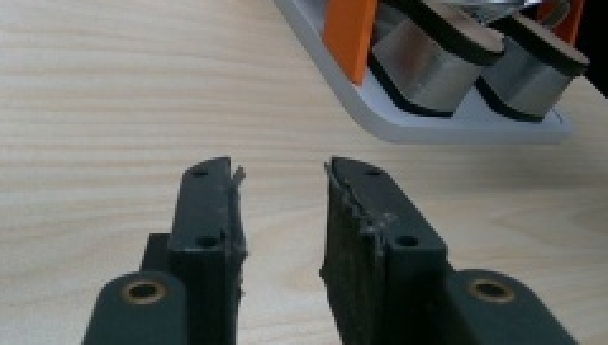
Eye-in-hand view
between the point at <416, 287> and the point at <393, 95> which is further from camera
point at <393, 95>

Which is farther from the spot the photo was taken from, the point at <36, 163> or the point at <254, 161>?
point at <254, 161>

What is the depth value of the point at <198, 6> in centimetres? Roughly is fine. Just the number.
30

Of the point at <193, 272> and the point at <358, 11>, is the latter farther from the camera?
yes

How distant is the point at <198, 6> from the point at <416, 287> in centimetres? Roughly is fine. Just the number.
26

